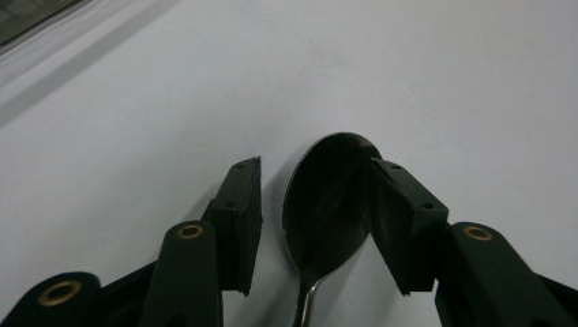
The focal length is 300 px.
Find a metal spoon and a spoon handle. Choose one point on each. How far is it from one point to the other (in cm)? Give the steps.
Metal spoon: at (323, 207), depth ≈ 9.5 cm
Spoon handle: at (306, 288), depth ≈ 10.0 cm
Difference across the image ≈ 2.9 cm
Depth difference = 10.0 - 9.5 = 0.5 cm
Straight-line distance = sqrt(difference across the image^2 + depth difference^2) = sqrt(2.9^2 + 0.5^2) = 2.9 cm
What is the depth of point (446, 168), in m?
0.13
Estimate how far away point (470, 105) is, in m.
0.14
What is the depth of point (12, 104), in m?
0.12
